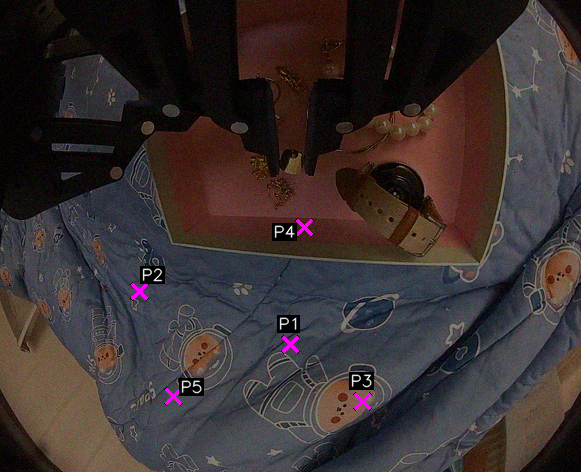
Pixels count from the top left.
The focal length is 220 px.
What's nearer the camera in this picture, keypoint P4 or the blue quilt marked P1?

Keypoint P4, I think.

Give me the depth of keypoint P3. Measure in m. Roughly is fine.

Approximately 0.12m.

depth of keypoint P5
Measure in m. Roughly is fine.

I'd estimate 0.15m.

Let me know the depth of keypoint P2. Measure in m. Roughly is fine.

I'd say 0.26m.

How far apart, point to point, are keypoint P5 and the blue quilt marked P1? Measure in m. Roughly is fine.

I get 0.14m.

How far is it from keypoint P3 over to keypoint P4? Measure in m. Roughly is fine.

Roughly 0.13m in a straight line.

